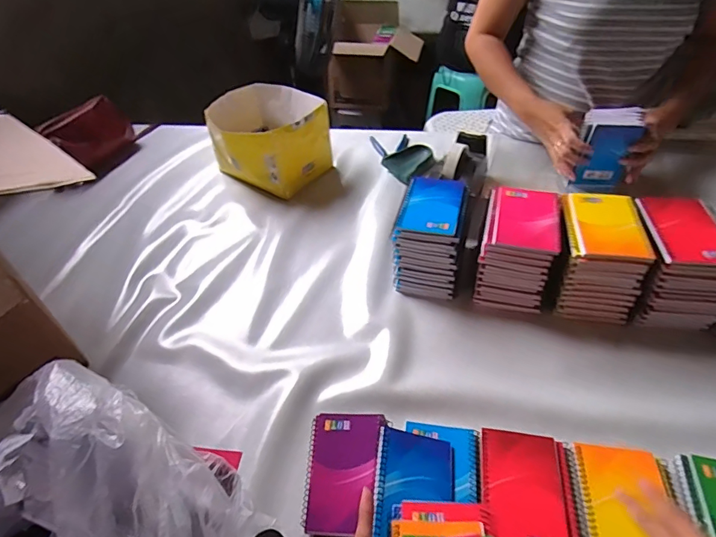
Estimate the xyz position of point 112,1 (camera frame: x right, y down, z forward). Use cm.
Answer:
(-82.5, -89.6, 144.5)

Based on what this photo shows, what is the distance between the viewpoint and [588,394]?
559 mm

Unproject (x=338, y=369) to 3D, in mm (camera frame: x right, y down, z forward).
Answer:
(-27, 137, 592)

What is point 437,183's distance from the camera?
2.268ft

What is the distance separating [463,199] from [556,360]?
0.850 feet

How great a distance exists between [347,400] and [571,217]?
0.392 metres

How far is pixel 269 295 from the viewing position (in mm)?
702

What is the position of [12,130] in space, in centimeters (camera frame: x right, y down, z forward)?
(-47.8, -19.1, 59.0)

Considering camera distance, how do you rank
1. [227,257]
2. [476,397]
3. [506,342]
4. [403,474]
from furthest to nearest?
[227,257]
[506,342]
[476,397]
[403,474]

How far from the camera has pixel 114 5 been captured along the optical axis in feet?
4.783

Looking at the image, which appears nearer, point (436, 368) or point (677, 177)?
point (436, 368)

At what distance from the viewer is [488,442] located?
514mm

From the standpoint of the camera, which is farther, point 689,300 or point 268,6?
point 268,6

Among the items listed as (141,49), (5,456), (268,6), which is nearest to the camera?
(5,456)

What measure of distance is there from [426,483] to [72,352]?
50.2 centimetres

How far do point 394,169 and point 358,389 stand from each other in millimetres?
504

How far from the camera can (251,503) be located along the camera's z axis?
0.467 m

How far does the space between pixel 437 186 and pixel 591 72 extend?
403mm

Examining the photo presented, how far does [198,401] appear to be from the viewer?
1.892 feet

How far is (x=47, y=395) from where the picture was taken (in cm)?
37.8

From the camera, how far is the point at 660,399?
0.557m

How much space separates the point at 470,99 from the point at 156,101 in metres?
1.284

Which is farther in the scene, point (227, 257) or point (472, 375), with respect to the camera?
point (227, 257)
